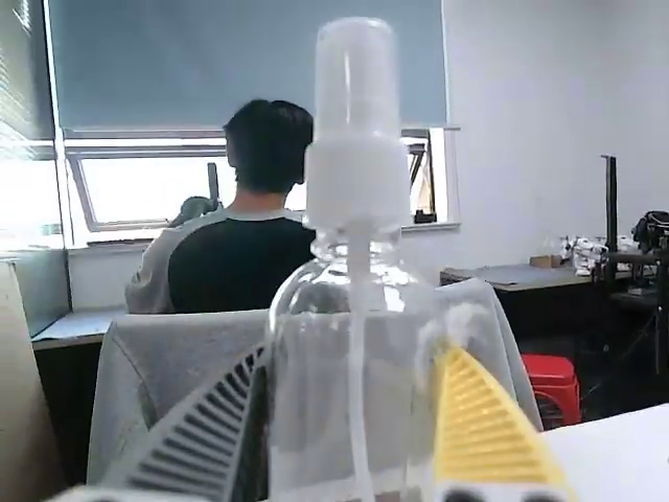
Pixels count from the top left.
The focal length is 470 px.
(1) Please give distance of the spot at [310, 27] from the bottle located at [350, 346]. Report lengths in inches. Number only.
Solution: 86.2
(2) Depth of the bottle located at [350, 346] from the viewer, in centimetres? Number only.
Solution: 10.3
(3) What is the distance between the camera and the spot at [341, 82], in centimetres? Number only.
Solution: 10.4
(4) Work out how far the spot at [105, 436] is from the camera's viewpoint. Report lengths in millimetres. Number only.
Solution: 470
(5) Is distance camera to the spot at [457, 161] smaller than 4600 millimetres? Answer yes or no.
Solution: Yes
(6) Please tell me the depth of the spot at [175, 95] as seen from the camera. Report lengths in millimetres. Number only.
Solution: 1921
